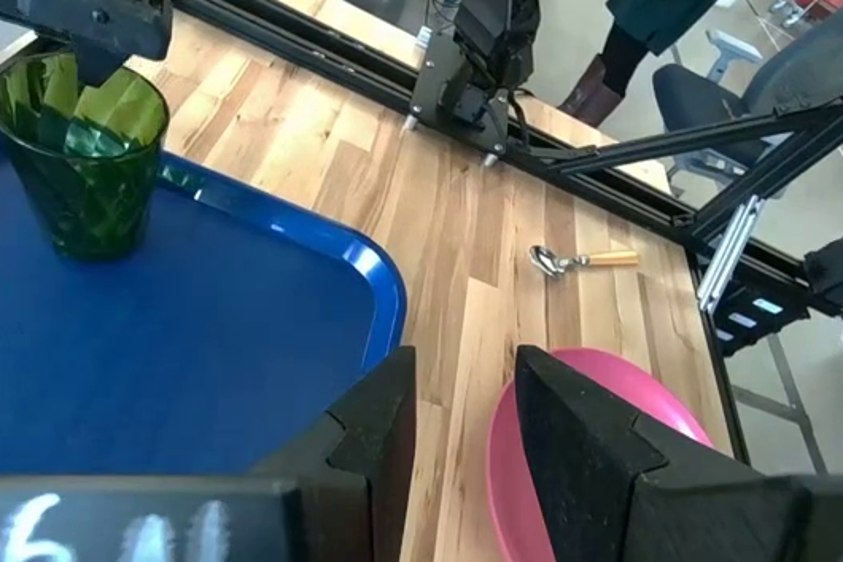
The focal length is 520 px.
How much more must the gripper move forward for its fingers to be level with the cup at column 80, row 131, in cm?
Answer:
25.3 cm
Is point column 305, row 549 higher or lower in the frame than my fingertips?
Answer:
lower
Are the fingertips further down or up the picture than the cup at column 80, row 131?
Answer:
down
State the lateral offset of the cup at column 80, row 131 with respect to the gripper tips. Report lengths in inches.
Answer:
9.4 in to the left
